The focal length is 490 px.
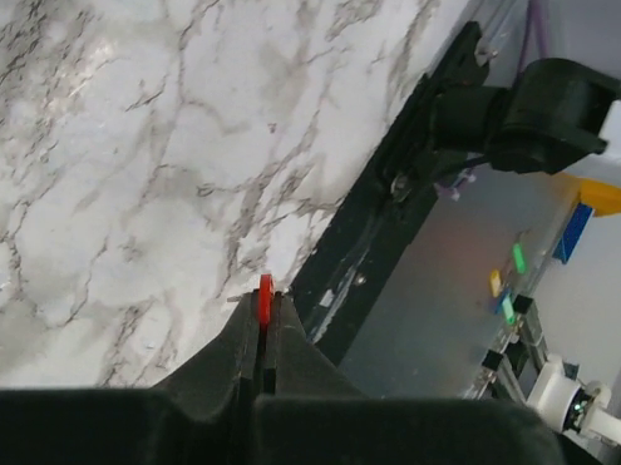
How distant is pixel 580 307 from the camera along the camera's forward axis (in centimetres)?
224.6

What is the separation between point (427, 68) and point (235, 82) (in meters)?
0.233

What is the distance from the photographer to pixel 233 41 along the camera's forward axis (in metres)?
0.308

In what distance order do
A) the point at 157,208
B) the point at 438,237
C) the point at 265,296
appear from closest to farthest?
1. the point at 265,296
2. the point at 157,208
3. the point at 438,237

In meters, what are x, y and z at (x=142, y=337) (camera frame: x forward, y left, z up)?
(0.313, 0.109, -0.069)

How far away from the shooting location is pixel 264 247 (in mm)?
374

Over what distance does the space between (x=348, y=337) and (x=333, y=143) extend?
0.656ft

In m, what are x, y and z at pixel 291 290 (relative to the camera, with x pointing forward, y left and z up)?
(0.411, 0.016, -0.048)

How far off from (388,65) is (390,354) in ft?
1.042

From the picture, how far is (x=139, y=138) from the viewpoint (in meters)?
0.278

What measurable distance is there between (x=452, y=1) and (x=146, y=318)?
0.402 m

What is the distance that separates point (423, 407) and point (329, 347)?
1.472 feet

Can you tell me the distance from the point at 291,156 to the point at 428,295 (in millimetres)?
308

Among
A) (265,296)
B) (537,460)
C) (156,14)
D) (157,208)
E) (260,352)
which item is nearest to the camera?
(537,460)

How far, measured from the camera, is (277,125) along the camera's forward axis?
354 millimetres

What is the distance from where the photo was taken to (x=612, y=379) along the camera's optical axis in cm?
204.2

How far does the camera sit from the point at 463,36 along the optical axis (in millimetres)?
497

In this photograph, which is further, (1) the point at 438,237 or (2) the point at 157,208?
(1) the point at 438,237

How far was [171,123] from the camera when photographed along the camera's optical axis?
290mm

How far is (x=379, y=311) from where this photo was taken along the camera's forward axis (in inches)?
20.60

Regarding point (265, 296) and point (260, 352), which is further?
point (265, 296)

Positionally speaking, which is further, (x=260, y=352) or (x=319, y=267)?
(x=319, y=267)

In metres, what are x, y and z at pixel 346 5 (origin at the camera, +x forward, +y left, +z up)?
(0.374, -0.027, 0.171)
